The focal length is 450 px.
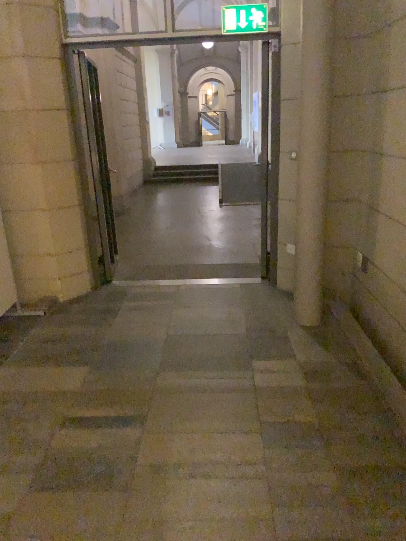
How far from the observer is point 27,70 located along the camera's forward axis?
3.55 m

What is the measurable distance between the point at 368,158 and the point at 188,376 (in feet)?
6.64

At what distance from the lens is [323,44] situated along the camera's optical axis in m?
2.85

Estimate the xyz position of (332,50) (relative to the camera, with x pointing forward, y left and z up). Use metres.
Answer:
(3.41, -0.98, 1.62)

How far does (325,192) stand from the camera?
12.2ft

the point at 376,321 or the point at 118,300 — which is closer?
the point at 376,321

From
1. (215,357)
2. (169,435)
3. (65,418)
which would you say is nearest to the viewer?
(169,435)

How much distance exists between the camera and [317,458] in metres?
2.07

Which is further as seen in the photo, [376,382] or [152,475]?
[376,382]

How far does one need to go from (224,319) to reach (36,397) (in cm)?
153

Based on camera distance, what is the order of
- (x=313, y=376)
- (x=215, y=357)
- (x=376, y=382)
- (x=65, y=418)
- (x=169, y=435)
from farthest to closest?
(x=215, y=357), (x=313, y=376), (x=376, y=382), (x=65, y=418), (x=169, y=435)

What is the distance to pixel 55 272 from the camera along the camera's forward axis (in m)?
4.00

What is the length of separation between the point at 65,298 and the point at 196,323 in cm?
132

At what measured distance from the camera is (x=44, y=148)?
3723 millimetres

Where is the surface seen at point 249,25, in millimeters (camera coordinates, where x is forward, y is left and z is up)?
(3604, -380, 1916)

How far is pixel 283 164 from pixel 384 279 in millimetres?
1340

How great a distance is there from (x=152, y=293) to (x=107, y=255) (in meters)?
0.90

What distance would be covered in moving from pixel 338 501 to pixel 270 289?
2.40m

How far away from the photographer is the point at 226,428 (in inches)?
90.6

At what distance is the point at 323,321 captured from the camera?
3441 millimetres

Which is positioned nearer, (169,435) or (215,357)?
(169,435)

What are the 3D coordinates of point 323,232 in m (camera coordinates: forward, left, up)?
(3.88, -1.05, 0.28)

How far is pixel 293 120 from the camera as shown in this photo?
3.58 meters
